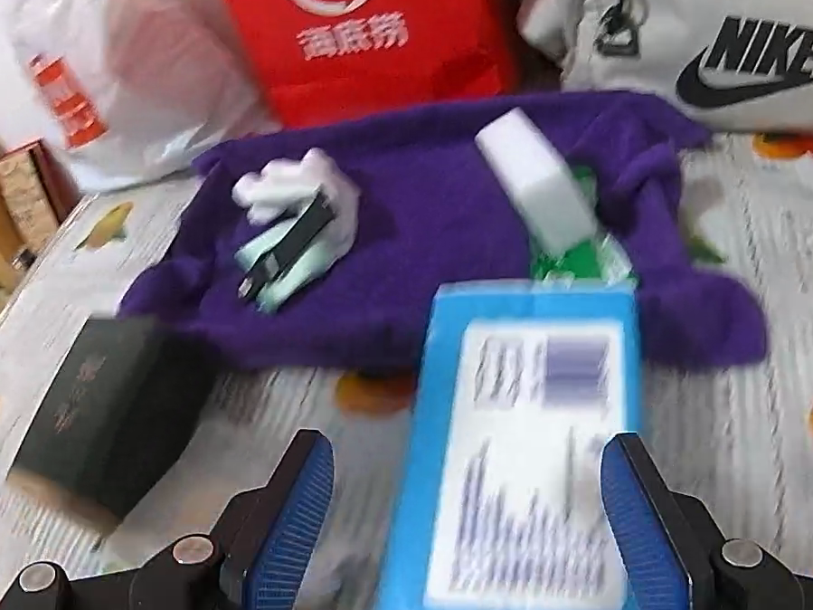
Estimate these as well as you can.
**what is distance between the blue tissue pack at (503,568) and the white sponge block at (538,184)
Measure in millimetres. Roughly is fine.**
~178 mm

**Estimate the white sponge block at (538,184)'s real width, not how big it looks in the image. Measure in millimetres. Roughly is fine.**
About 33 mm, judging by the image.

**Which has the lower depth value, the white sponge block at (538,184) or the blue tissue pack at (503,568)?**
The closer one is the blue tissue pack.

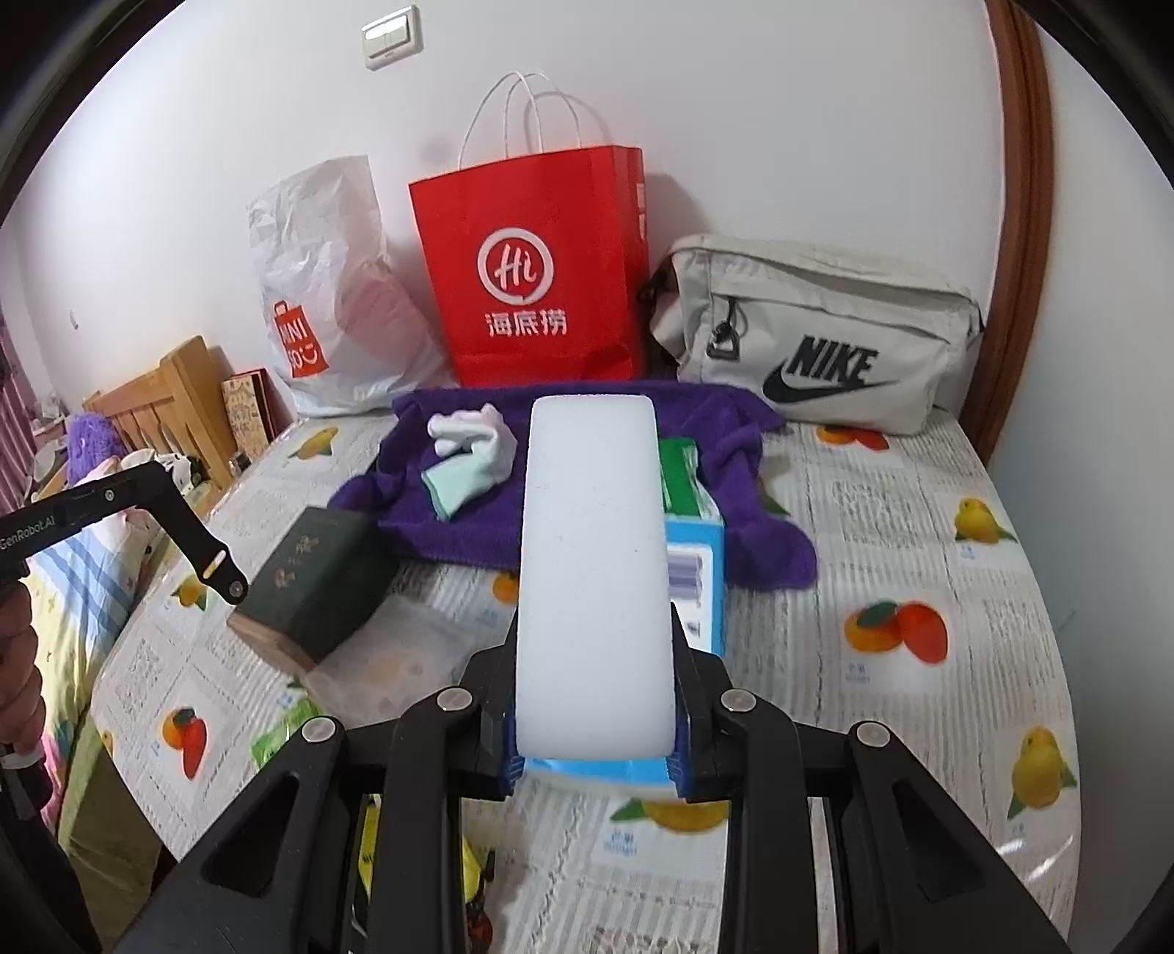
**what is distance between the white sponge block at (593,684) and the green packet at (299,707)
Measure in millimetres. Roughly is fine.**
~253 mm

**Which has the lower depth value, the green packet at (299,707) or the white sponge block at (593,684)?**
The closer one is the white sponge block.

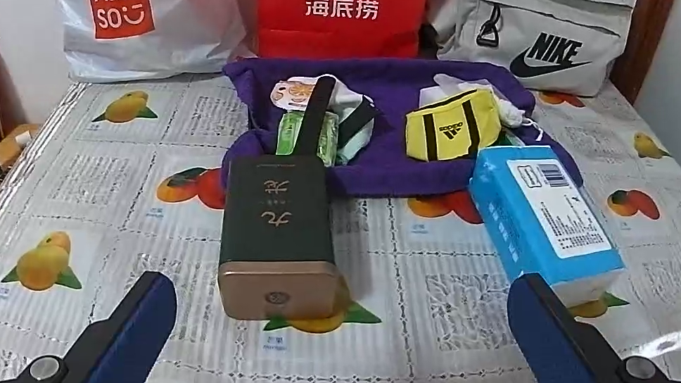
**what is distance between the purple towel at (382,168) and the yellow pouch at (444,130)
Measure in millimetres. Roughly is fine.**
~101 mm

